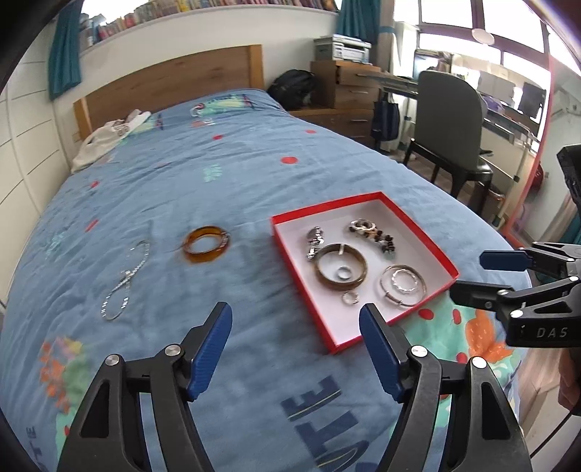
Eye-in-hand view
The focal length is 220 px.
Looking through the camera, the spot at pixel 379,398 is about 17.7 cm away.
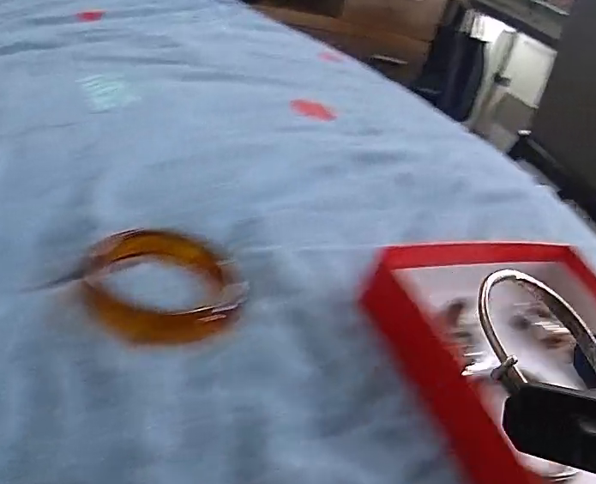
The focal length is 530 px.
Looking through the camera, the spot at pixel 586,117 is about 105.7 cm away.
